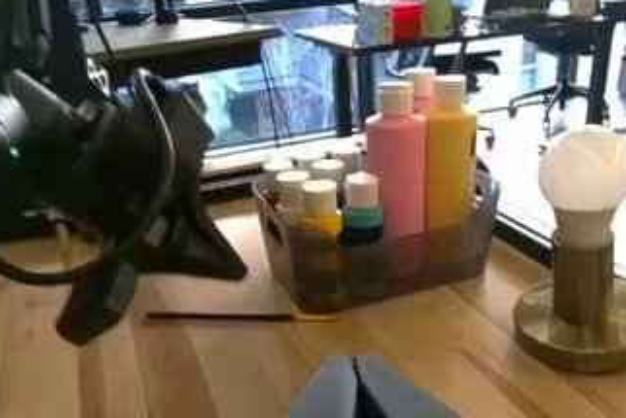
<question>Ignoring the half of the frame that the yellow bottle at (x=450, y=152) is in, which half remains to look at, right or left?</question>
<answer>left</answer>
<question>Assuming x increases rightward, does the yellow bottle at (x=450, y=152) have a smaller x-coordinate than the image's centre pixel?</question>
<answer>no</answer>
